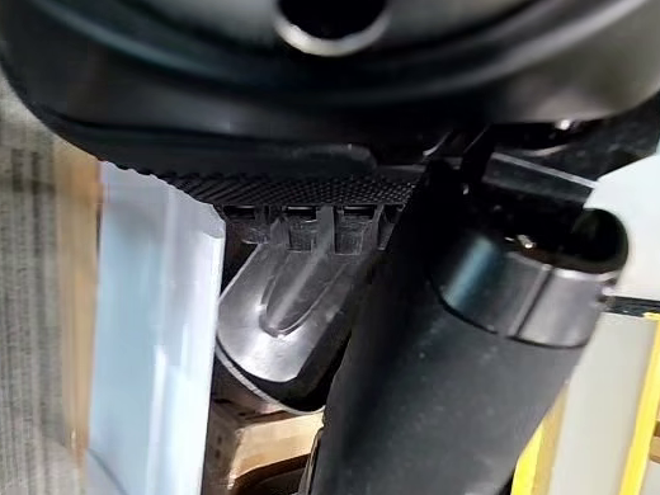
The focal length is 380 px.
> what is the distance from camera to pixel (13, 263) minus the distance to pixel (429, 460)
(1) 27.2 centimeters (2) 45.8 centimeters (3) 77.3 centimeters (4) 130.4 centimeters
2
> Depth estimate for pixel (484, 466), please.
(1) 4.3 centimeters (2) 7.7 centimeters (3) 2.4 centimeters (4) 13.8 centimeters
2
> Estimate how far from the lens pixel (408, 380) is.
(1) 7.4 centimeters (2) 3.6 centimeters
1
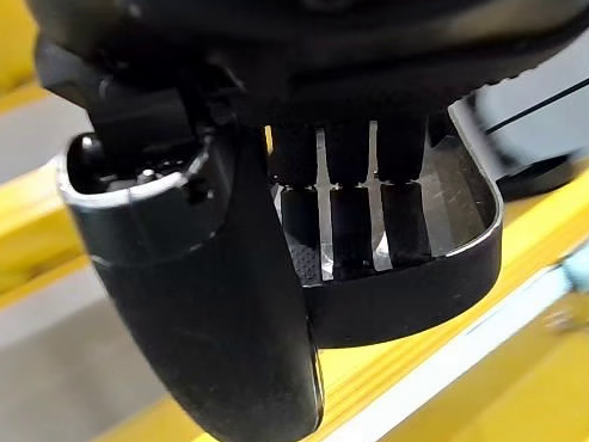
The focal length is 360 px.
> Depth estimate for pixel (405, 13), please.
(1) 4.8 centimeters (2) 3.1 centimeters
1
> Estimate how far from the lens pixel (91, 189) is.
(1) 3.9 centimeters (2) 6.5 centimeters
2
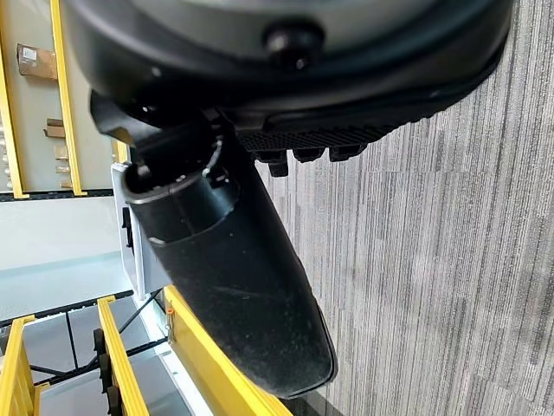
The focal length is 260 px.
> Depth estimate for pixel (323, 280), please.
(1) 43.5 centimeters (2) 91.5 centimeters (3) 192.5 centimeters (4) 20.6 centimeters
2
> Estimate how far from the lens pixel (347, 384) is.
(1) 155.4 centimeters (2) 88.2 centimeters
2
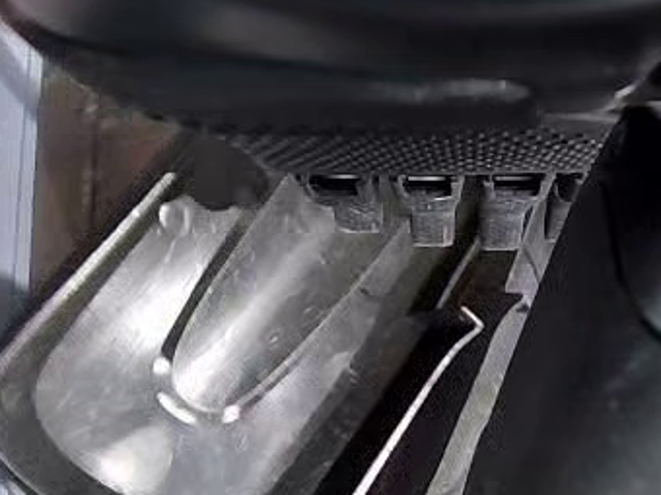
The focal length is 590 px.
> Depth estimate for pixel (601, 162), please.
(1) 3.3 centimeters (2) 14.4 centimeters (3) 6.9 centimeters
3
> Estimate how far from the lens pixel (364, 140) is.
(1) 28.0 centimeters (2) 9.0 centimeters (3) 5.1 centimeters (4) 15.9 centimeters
2
